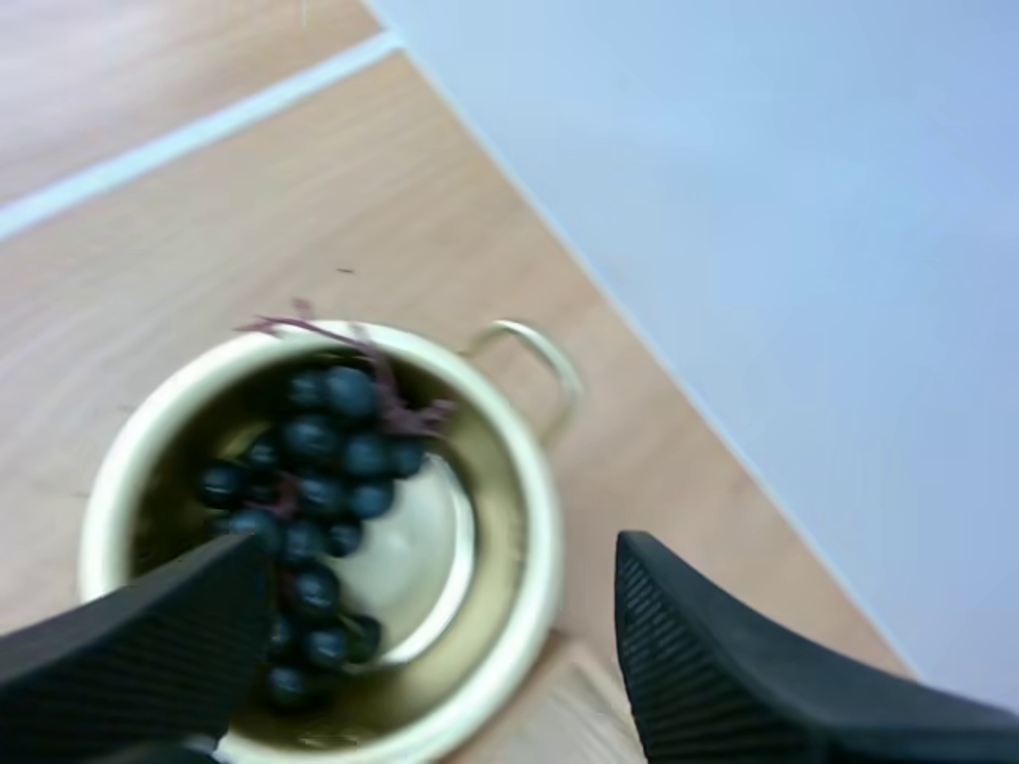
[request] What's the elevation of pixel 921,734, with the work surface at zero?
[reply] 273 millimetres
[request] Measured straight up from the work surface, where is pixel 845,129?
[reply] 184 millimetres
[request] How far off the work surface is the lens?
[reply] 316 millimetres
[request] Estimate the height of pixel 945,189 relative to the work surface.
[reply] 195 millimetres
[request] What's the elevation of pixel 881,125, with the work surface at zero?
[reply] 193 millimetres
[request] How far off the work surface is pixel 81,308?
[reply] 0 millimetres
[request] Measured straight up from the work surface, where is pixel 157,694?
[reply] 218 millimetres
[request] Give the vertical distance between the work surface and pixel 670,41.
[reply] 154 millimetres
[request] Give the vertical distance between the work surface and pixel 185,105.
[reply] 0 millimetres
